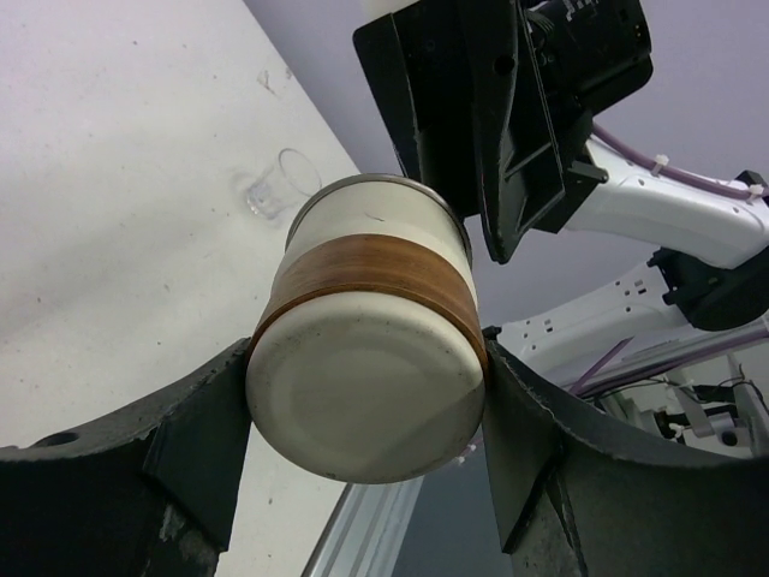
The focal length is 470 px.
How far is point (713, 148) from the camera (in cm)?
66.8
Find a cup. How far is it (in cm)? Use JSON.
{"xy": [367, 354], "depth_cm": 11.3}
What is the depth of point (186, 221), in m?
0.471
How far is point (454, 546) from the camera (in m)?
0.589
